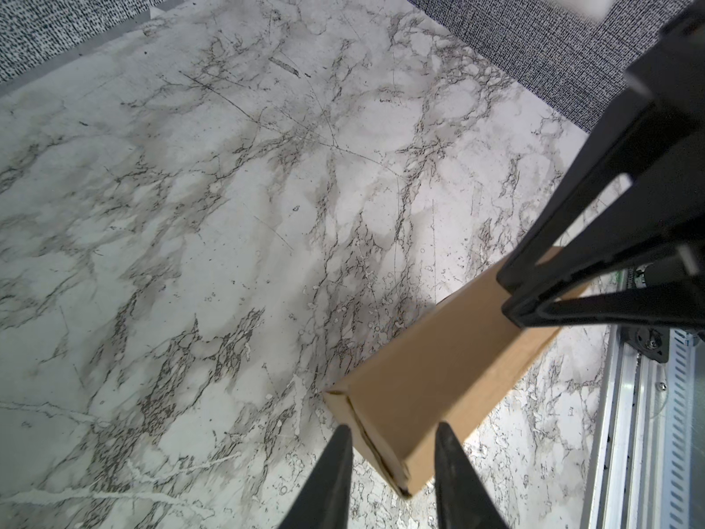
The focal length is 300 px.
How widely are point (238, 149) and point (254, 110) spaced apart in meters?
0.058

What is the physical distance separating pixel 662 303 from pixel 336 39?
49.7 centimetres

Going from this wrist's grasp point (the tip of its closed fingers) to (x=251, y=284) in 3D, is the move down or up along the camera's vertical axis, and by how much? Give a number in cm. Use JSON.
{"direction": "up", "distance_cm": 3.3}

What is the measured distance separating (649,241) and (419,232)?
0.958 ft

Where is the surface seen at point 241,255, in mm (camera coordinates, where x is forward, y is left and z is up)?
(308, 107, 8)

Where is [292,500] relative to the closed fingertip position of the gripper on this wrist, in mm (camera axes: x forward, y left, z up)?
(-28, 25, 4)

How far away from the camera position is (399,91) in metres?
0.431

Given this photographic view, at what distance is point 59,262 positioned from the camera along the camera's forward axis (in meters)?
0.280

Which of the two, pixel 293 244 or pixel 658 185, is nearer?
pixel 658 185

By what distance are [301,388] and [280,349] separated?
1.50 inches

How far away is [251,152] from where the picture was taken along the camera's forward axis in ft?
1.151

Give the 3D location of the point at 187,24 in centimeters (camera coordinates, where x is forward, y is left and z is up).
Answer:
(39.9, 20.0, 27.7)

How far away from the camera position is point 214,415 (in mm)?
257

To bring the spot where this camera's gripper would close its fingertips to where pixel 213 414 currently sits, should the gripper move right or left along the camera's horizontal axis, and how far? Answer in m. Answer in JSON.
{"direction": "left", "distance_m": 0.124}

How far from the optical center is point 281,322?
0.290 metres

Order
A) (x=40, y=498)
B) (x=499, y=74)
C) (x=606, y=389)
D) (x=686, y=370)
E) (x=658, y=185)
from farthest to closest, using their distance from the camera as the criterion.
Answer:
(x=499, y=74), (x=686, y=370), (x=606, y=389), (x=40, y=498), (x=658, y=185)

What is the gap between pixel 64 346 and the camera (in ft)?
0.851

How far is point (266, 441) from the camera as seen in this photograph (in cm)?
25.5

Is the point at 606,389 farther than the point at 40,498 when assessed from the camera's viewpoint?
Yes

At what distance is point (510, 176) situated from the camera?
1.356 ft

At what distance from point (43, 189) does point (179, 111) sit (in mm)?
137

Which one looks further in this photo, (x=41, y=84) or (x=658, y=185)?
(x=41, y=84)

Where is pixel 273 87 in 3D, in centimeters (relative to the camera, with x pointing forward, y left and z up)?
(38.9, 9.6, 20.7)

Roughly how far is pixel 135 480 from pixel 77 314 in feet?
0.426

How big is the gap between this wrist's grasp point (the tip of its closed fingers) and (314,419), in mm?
193

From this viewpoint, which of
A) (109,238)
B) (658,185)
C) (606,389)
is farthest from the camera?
(606,389)

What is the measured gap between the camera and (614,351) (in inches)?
13.36
